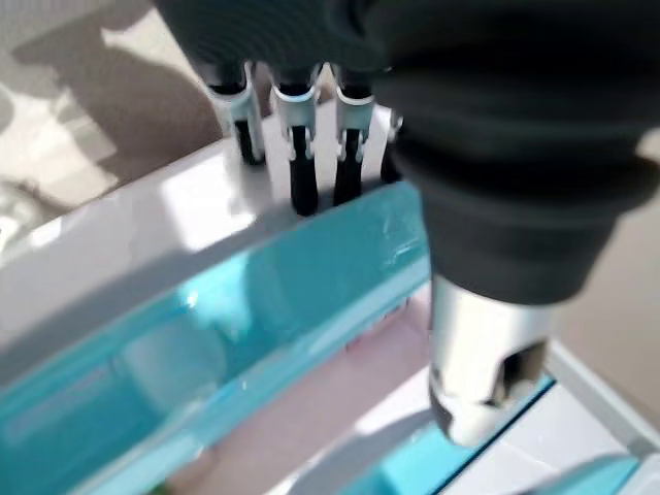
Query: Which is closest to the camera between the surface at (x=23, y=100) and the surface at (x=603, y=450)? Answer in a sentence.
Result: The nearer one is the surface at (x=603, y=450).
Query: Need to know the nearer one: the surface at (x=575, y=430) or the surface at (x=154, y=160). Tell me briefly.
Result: Should be the surface at (x=575, y=430).
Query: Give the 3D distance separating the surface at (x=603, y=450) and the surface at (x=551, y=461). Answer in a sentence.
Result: That's roughly 3.6 cm.
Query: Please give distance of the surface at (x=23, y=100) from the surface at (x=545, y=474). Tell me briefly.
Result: Best guess: 76.7 cm.
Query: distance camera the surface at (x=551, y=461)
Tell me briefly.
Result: 20.9 cm.
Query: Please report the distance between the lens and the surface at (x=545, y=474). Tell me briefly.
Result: 20.6 cm, roughly.
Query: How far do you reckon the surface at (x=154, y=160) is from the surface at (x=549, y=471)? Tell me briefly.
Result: Best guess: 72.4 cm.
